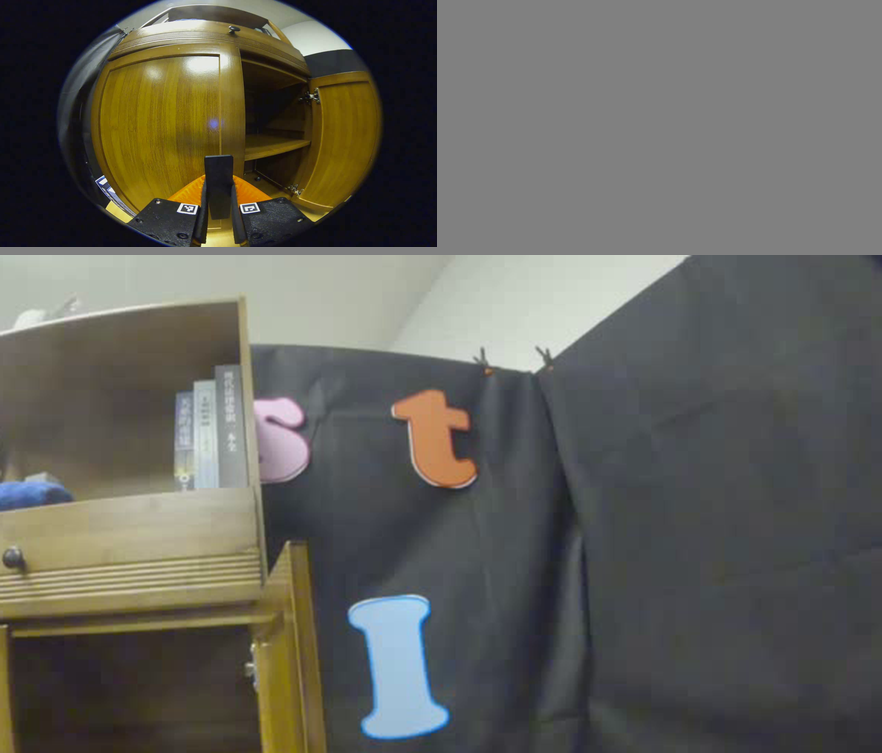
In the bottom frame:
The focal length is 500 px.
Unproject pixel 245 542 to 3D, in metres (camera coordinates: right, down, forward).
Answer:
(-0.210, 0.044, 0.498)

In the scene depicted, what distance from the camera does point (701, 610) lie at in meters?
0.84

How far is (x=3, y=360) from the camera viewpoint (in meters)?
0.60

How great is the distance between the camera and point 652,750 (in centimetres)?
83.8

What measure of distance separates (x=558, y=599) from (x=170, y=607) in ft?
2.84

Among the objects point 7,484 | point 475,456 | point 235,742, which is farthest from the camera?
point 475,456

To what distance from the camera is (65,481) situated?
0.80 meters

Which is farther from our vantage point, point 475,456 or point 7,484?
point 475,456

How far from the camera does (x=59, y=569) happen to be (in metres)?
0.40

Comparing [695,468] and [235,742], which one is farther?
[695,468]

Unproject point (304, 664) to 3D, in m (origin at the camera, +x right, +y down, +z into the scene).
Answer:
(-0.063, 0.086, 0.212)

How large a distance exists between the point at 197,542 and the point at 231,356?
1.732 ft

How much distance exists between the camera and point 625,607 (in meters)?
1.01

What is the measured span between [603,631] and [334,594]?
610 mm

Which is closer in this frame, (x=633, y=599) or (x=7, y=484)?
(x=7, y=484)

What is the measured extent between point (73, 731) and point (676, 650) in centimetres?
117.7

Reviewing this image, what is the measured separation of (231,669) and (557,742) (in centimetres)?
73.1

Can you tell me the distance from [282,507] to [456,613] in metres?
0.44

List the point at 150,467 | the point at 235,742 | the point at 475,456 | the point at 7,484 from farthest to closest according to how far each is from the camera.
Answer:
the point at 475,456 > the point at 150,467 > the point at 235,742 > the point at 7,484

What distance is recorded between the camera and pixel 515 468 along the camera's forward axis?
1.22 metres

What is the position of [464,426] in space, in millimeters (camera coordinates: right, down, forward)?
(69, -223, 1233)

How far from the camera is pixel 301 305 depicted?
2363 mm

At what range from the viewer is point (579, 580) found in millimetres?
1119
